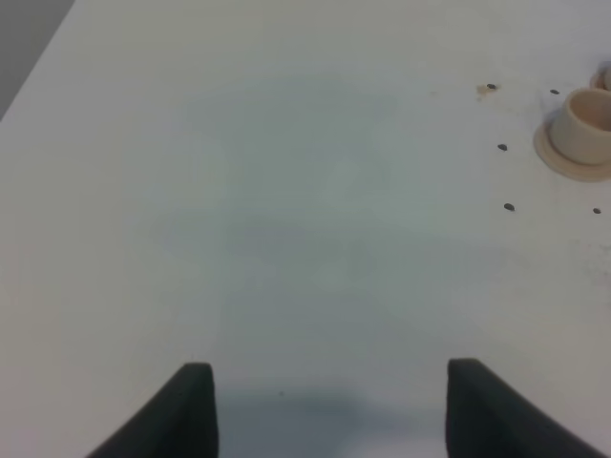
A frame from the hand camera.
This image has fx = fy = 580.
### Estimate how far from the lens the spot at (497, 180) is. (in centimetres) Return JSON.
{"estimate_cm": 44.3}

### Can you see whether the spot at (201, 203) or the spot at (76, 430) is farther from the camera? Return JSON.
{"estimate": "spot at (201, 203)"}

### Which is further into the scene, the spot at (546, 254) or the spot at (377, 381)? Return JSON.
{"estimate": "spot at (546, 254)"}

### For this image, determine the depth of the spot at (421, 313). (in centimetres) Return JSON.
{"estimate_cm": 37.2}

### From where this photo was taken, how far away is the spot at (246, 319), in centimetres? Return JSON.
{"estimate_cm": 36.3}

